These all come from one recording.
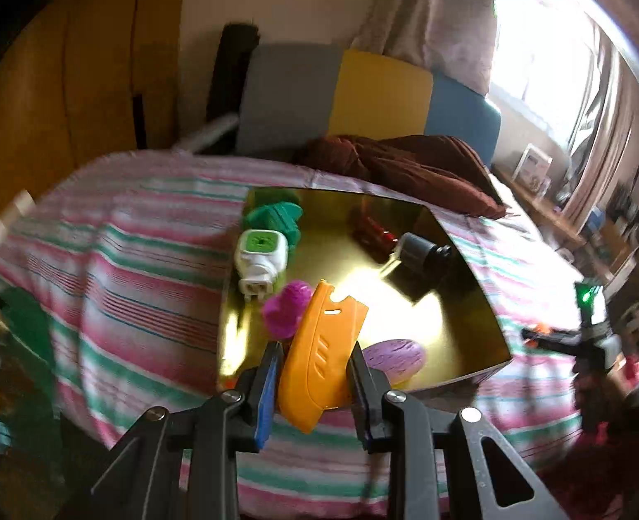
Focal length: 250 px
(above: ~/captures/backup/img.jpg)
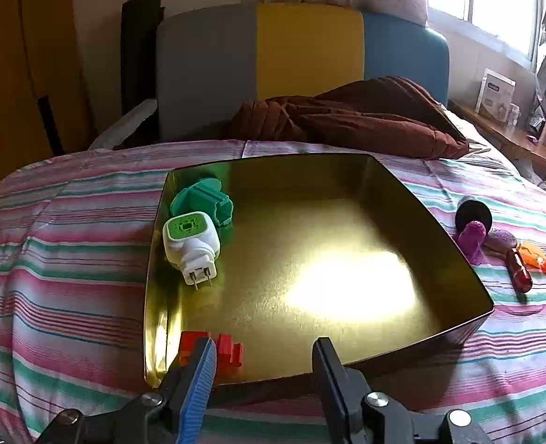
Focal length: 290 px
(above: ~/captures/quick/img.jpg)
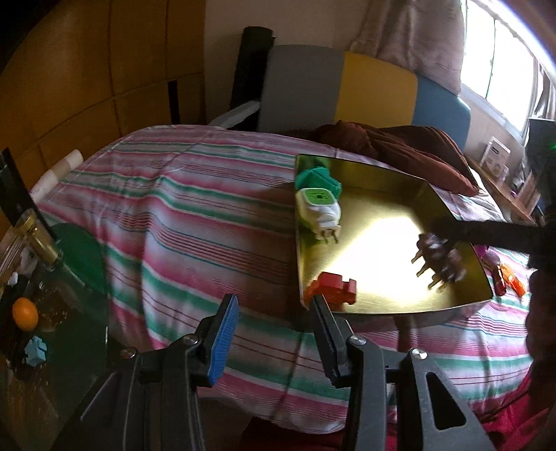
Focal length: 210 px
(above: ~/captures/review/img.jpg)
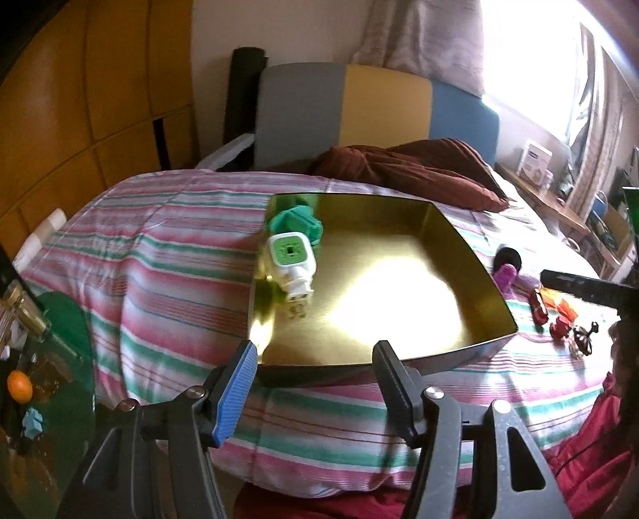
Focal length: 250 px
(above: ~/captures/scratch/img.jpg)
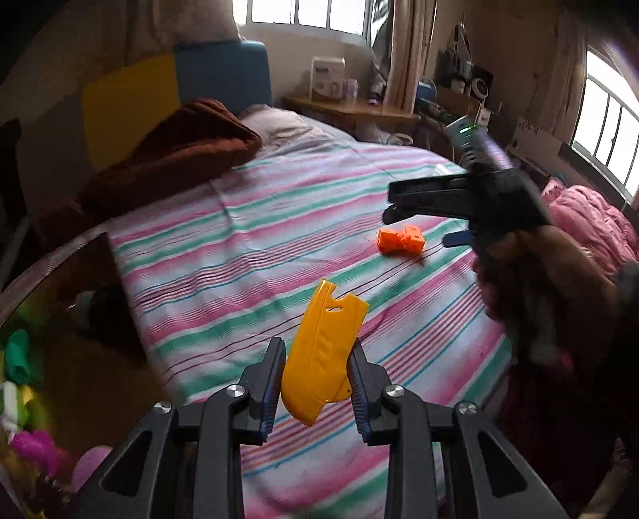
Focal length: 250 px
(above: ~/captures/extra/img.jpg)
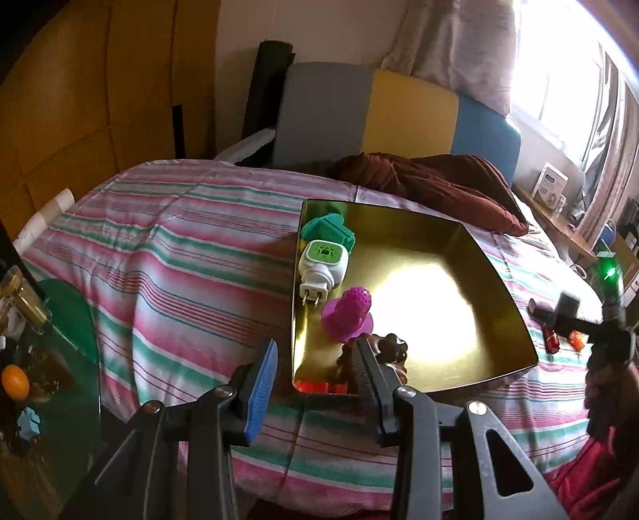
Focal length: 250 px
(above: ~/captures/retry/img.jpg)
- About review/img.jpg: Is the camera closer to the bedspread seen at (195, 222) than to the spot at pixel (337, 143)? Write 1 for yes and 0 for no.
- 1
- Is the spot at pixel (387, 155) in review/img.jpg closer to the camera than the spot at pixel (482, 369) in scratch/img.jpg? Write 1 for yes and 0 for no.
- 0
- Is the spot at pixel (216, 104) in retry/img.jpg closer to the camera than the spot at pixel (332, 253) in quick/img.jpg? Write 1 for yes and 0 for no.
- 0
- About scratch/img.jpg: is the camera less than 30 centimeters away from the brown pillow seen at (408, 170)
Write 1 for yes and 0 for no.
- 0
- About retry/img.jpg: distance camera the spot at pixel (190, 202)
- Approx. 42.3 centimeters
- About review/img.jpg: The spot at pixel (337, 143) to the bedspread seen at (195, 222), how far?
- Approx. 42.4 centimeters
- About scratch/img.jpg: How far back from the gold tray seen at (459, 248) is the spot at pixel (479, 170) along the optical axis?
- Approx. 20.5 centimeters
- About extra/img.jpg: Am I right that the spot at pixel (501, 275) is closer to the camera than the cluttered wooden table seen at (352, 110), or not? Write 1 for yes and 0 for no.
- 1
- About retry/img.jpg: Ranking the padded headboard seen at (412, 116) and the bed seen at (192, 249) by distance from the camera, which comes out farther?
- The padded headboard
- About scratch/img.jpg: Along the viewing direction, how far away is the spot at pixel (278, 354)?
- Approx. 23.7 centimeters
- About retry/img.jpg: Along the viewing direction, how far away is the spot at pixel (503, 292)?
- Approx. 25.9 centimeters
